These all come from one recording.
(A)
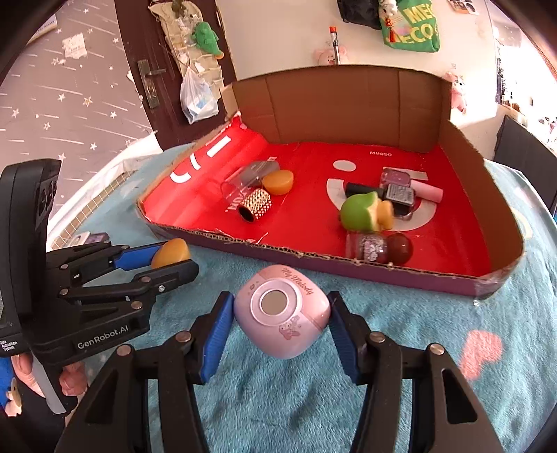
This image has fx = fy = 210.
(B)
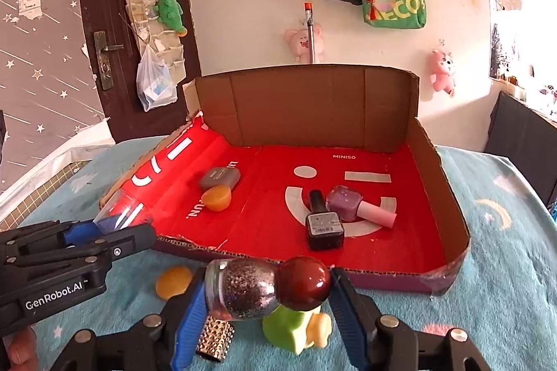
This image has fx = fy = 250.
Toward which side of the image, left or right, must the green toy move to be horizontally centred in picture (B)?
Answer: right
